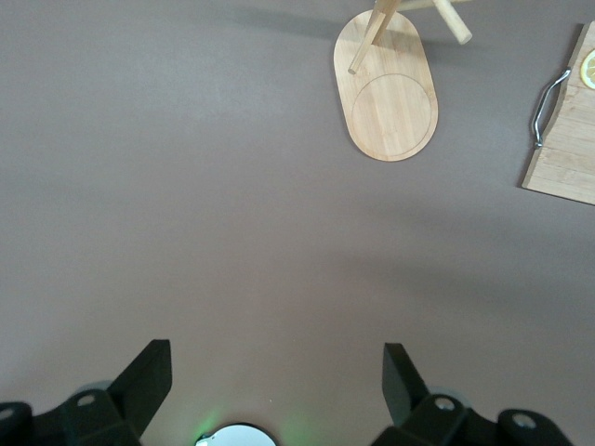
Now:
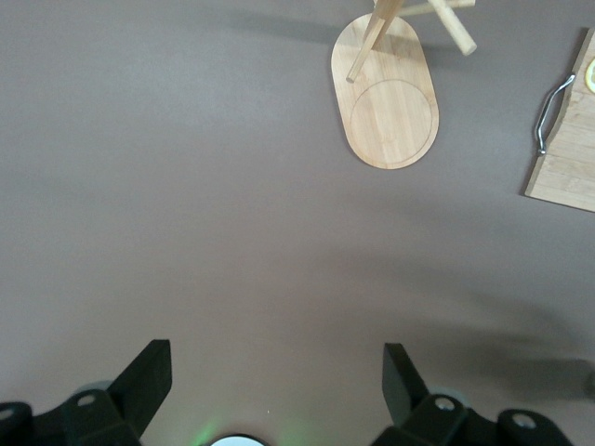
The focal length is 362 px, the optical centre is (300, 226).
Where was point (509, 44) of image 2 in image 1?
[506, 39]
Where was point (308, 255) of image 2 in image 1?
[310, 246]
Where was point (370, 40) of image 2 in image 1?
[371, 34]
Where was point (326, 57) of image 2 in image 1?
[329, 52]
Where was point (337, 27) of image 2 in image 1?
[339, 23]
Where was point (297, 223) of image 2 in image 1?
[300, 214]
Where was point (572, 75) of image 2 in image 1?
[567, 70]
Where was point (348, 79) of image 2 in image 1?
[349, 70]
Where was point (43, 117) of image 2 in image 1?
[53, 110]
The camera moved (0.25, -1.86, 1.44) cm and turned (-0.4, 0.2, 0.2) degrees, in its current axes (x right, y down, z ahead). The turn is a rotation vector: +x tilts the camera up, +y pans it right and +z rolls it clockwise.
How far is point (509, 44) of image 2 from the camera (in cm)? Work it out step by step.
Match in image 1: (506, 39)
Lens distortion: small
Corrected for the turn = (506, 39) rotated by (0.4, -0.2, -0.2) degrees = (504, 35)
Parallax in y = 35 − 44 = -9 px, too small to triangulate
Depth by eye ≈ 50.6 cm
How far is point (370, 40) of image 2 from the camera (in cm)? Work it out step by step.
Match in image 1: (371, 34)
Lens distortion: small
Corrected for the turn = (371, 34) rotated by (0.4, -0.2, -0.2) degrees = (369, 31)
Parallax in y = 31 − 40 = -9 px, too small to triangulate
Depth by eye ≈ 38.2 cm
